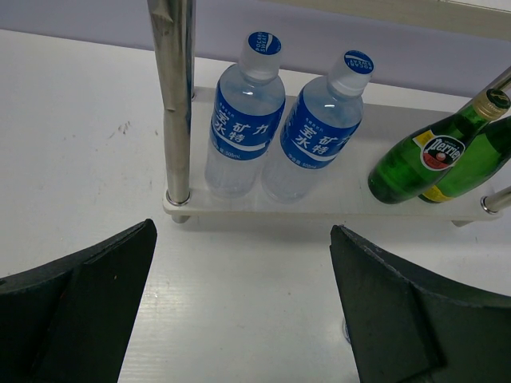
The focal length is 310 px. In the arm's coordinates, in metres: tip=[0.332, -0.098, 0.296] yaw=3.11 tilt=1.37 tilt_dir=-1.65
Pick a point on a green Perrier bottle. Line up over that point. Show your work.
Green Perrier bottle: pixel (421, 159)
Going straight down, the gripper lands at: (203, 309)
Gap right in the image ≈ 0.219 m
Gap up in the image ≈ 0.147 m
Image right, in the arm's axes = (cos(yaw), sin(yaw)) = (cos(3.11), sin(3.11)) = (-1.000, 0.032)
Image up, in the arm's axes = (-sin(yaw), cos(yaw)) = (-0.032, -1.000)
Move = gap right × image right + gap up × image up = 0.219 × (-1.000, 0.032) + 0.147 × (-0.032, -1.000) = (-0.224, -0.140) m
New position = tip + move = (0.332, -0.098) + (-0.224, -0.140) = (0.108, -0.238) m
Distance to move = √((-0.224)² + (-0.140)²) = 0.264 m
Lined up to begin with (within 0.02 m)? 0.264 ≥ 0.02, so no
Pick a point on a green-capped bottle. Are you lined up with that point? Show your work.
Green-capped bottle: pixel (489, 152)
Going straight down, the gripper lands at: (203, 309)
Gap right in the image ≈ 0.296 m
Gap up in the image ≈ 0.155 m
Image right, in the arm's axes = (cos(yaw), sin(yaw)) = (cos(3.11), sin(3.11)) = (-1.000, 0.032)
Image up, in the arm's axes = (-sin(yaw), cos(yaw)) = (-0.032, -1.000)
Move = gap right × image right + gap up × image up = 0.296 × (-1.000, 0.032) + 0.155 × (-0.032, -1.000) = (-0.301, -0.146) m
New position = tip + move = (0.332, -0.098) + (-0.301, -0.146) = (0.031, -0.244) m
Distance to move = √((-0.301)² + (-0.146)²) = 0.335 m
Lined up (within 0.02 m)? 0.335 ≥ 0.02, so no
